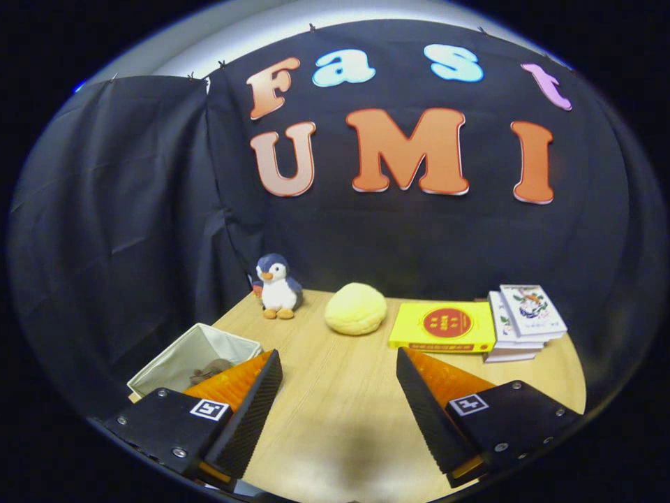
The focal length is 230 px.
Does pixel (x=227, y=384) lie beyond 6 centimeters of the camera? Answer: yep
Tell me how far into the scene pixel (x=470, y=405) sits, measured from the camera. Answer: I'd estimate 5.6 centimeters.
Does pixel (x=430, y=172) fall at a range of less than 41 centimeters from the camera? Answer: nope
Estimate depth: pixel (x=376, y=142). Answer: Approximately 65.0 centimeters.
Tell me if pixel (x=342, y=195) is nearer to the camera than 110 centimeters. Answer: yep
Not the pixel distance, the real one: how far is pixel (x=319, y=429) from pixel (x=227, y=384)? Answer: About 40.0 centimeters, straight-line.
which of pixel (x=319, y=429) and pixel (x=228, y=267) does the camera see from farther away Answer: It would be pixel (x=228, y=267).
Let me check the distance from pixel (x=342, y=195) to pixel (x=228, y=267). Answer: roughly 75.8 centimeters
